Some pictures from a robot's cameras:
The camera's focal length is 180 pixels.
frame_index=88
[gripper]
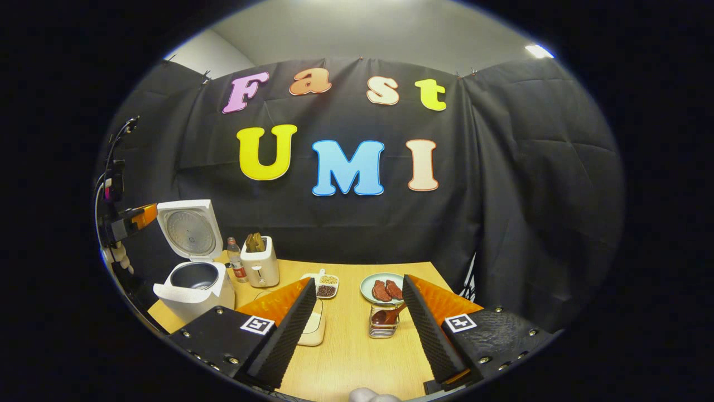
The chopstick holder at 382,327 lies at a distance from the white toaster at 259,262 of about 46.0 cm.
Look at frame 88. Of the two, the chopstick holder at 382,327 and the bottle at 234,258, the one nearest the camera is the chopstick holder.
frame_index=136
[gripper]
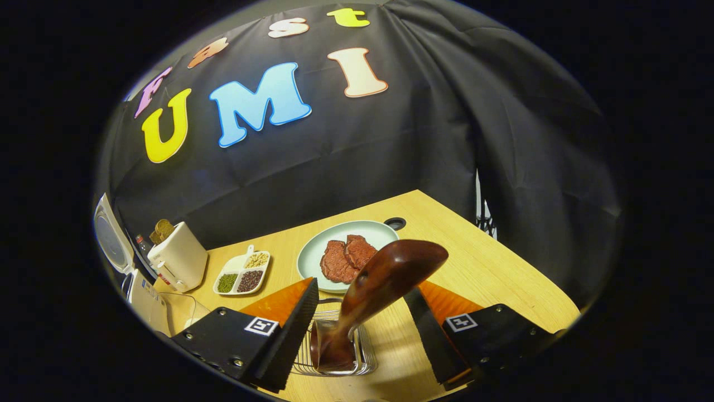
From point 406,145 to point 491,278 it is 53.4 cm.
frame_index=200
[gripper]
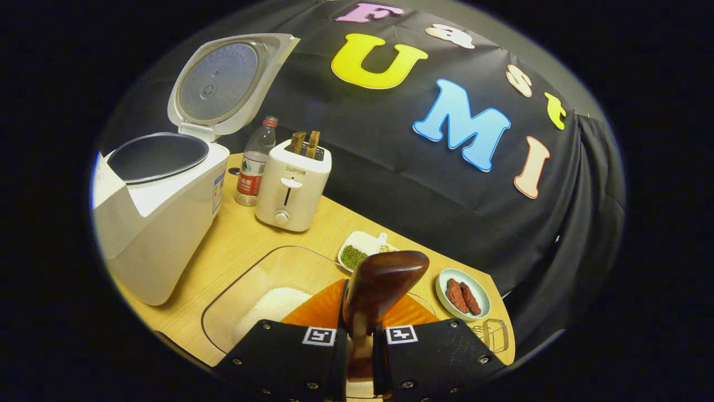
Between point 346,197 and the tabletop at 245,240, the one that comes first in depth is the tabletop at 245,240.
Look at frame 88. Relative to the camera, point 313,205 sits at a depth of 86.5 cm.
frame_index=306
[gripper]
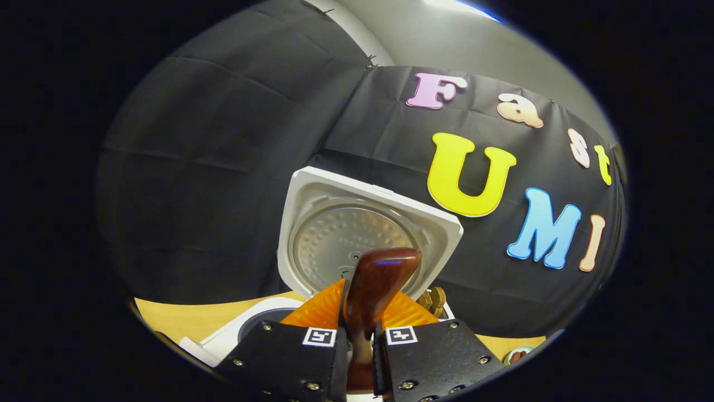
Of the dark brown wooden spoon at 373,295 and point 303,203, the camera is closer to the dark brown wooden spoon at 373,295.
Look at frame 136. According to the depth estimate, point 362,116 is 54.0 cm from the camera.
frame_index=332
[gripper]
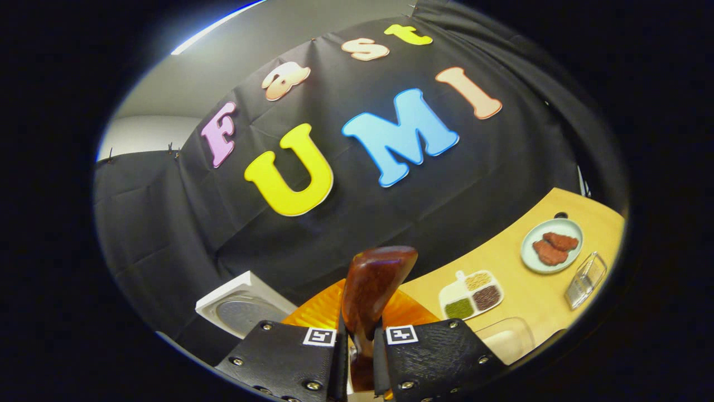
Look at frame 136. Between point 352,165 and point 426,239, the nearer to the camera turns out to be point 426,239.
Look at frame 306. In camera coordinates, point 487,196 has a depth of 51.6 cm.
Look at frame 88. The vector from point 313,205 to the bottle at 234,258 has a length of 47.0 cm.
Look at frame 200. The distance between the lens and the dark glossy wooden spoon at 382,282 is 6.1 cm.
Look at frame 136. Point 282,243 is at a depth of 43.5 cm.
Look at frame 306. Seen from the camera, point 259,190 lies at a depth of 66.7 cm.
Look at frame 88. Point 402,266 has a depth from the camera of 78.6 cm.
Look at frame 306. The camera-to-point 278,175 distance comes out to 71.4 cm.
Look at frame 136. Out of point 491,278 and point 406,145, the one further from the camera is point 406,145.
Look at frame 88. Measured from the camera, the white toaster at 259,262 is 53.1 cm away.
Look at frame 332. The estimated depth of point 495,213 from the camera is 56.2 cm.
